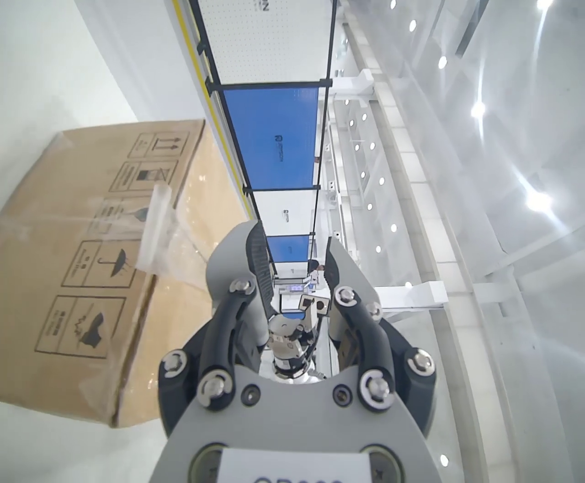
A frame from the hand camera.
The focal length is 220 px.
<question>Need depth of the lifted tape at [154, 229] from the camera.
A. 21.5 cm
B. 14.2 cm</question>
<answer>B. 14.2 cm</answer>
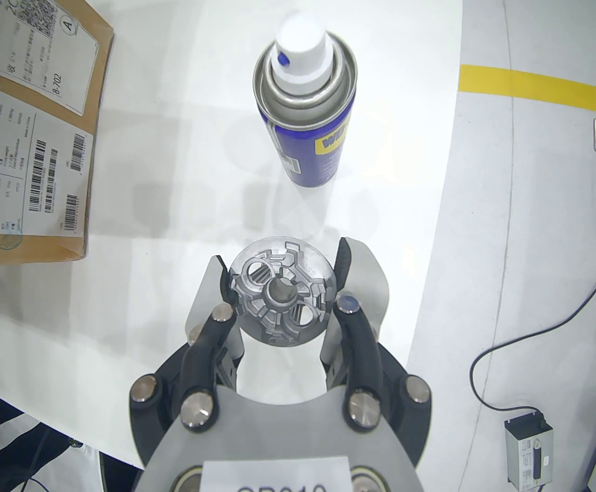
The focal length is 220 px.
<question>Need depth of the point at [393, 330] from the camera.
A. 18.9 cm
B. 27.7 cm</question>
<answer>A. 18.9 cm</answer>
